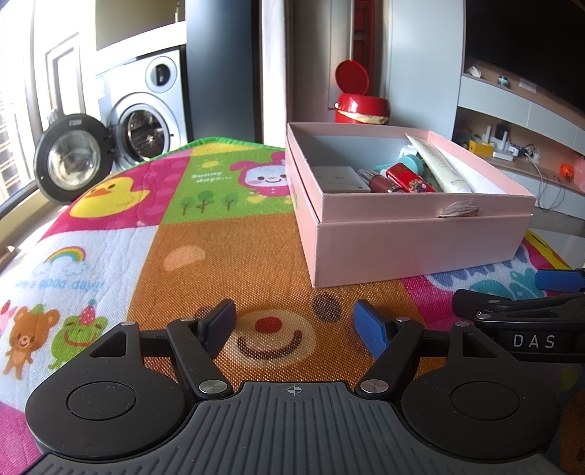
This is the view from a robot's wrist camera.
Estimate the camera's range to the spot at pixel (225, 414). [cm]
Approx. 5.0 cm
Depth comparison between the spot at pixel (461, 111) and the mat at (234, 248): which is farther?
The spot at pixel (461, 111)
